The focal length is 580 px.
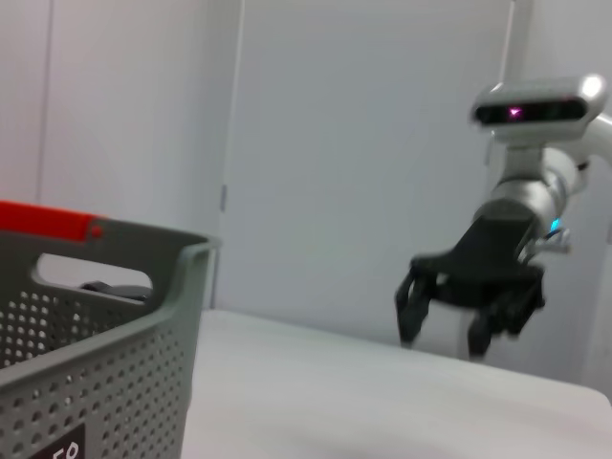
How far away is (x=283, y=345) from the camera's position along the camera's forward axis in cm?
81.3

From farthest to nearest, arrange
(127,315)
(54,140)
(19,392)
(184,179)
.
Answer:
(184,179)
(54,140)
(127,315)
(19,392)

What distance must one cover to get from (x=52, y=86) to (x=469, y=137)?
55.1cm

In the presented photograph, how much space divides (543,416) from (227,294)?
50.9cm

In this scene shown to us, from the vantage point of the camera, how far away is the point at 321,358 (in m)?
0.78

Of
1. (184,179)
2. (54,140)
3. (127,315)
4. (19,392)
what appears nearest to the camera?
(19,392)

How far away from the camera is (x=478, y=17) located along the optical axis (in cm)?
82.0

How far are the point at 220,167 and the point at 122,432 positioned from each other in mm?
637

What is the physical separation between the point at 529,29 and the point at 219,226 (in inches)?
21.58

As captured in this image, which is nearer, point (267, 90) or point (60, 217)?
point (60, 217)

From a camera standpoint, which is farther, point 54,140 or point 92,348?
point 54,140

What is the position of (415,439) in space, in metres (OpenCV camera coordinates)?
(0.112, 0.202, 0.573)

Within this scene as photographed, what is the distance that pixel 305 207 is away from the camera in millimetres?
915

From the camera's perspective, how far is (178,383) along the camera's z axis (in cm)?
38.8

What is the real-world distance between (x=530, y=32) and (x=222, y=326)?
2.023 ft

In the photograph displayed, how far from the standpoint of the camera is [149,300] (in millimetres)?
447

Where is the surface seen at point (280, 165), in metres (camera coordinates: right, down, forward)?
(-0.031, -0.106, 0.920)

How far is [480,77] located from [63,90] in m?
0.55

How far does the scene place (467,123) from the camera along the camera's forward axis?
837mm

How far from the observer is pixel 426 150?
2.809 ft

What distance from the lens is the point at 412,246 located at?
875 millimetres

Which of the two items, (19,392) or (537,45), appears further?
(537,45)

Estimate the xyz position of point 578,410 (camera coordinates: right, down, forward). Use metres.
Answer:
(0.330, 0.211, 0.698)
